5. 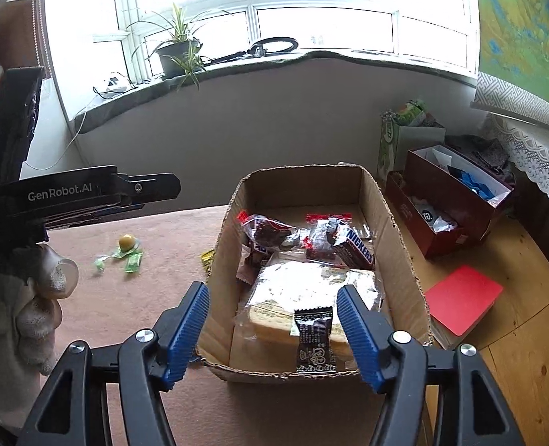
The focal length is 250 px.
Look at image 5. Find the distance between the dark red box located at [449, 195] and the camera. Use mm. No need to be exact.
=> 513 millimetres
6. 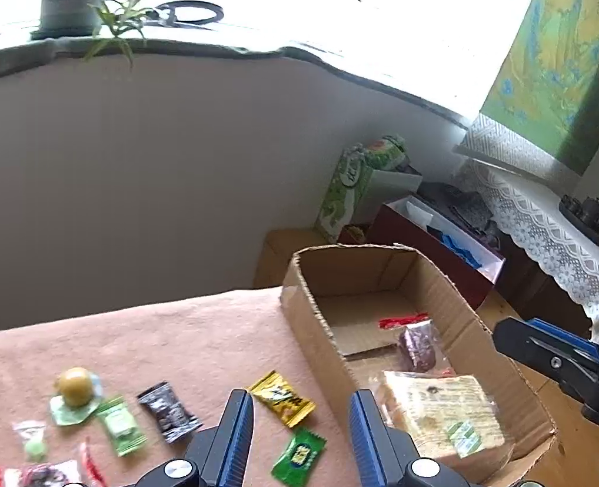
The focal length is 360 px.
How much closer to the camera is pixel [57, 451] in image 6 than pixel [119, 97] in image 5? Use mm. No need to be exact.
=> 426 millimetres
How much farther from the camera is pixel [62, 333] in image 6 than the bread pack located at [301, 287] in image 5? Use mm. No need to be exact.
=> 40 millimetres
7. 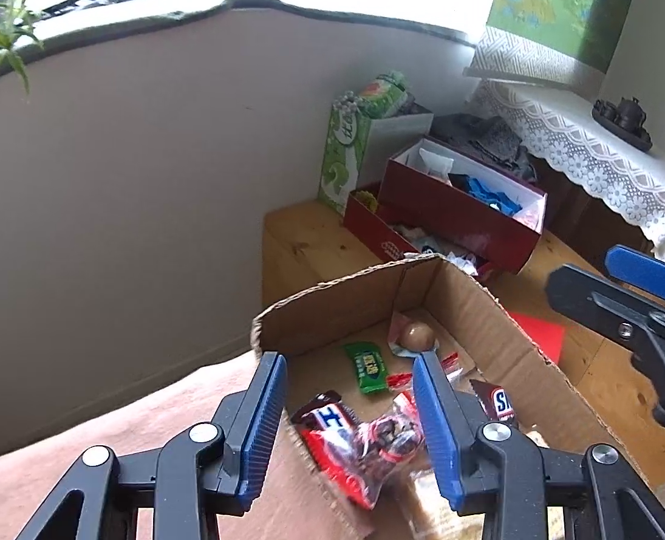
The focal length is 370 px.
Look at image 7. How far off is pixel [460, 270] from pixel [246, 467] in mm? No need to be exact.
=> 238 millimetres
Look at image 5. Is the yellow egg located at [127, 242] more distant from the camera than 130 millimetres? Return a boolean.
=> true
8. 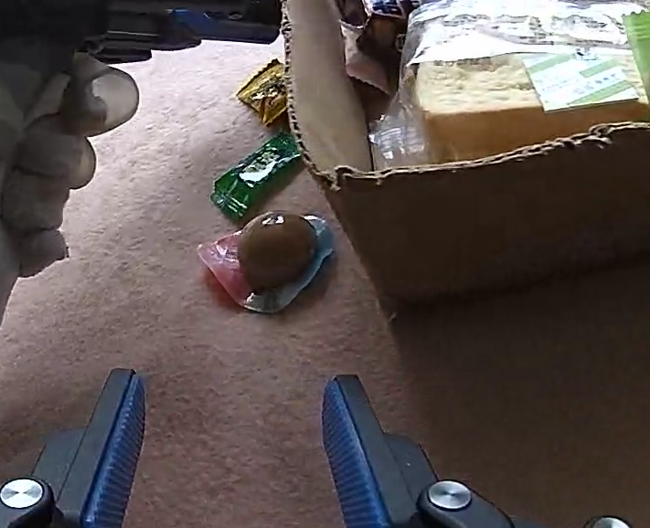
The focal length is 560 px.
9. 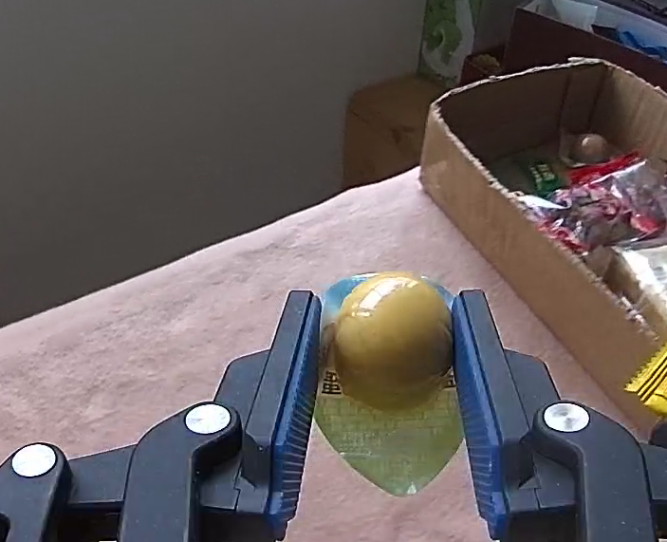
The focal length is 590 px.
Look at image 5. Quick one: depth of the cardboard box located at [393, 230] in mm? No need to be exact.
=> 221 millimetres
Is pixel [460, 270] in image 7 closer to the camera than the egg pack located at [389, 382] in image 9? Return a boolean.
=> false
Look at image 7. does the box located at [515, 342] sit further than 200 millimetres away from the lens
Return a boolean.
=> true
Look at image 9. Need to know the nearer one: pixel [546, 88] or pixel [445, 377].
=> pixel [445, 377]
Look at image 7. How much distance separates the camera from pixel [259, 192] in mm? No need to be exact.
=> 739 millimetres
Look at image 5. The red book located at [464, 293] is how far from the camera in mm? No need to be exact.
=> 411 millimetres
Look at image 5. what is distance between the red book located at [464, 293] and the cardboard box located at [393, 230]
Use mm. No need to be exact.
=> 387 millimetres
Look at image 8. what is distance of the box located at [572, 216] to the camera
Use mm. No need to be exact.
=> 120 millimetres
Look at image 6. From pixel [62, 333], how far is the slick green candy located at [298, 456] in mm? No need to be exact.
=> 215 millimetres
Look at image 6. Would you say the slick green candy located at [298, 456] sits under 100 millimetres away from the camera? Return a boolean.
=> false
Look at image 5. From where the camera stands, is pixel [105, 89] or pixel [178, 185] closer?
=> pixel [178, 185]
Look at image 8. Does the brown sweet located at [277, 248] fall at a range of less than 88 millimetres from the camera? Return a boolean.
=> false
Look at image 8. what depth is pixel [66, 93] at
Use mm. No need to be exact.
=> 169 millimetres
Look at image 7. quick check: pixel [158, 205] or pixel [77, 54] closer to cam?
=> pixel [77, 54]
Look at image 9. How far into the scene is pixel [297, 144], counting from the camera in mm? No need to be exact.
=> 891 millimetres
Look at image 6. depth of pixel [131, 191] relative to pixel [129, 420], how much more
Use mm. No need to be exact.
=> 445 millimetres
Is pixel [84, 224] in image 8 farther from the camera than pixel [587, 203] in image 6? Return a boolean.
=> false
